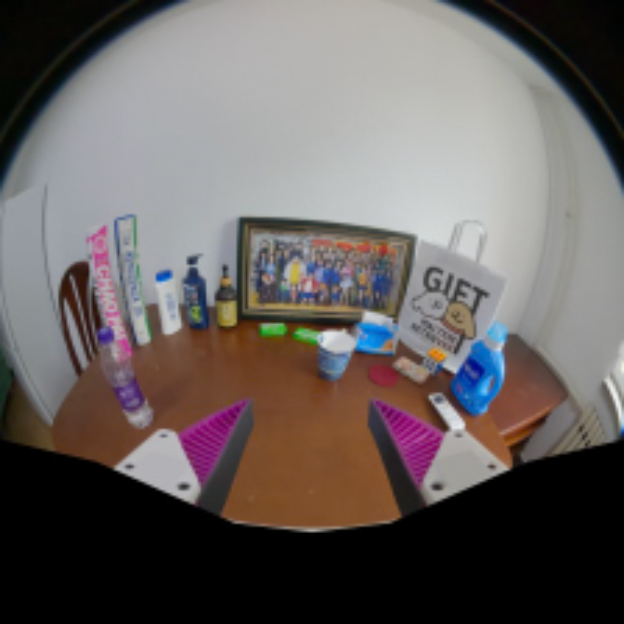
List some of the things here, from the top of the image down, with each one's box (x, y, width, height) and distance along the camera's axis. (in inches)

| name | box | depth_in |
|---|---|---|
| framed group photo | [237, 217, 178, 106] | 31.0 |
| white gift bag | [398, 220, 109, 153] | 24.5 |
| dark blue pump bottle | [184, 254, 25, 75] | 25.8 |
| brown glass bottle | [214, 265, 23, 64] | 27.7 |
| blue detergent bottle | [451, 320, 56, 95] | 19.1 |
| small green box | [259, 323, 28, 14] | 29.5 |
| blue tissue pack | [357, 323, 41, 34] | 28.1 |
| purple plastic water bottle | [98, 326, 55, 103] | 12.2 |
| small green box | [292, 329, 28, 14] | 29.3 |
| blue patterned paper cup | [318, 332, 39, 50] | 24.3 |
| white remote control | [429, 393, 36, 39] | 18.7 |

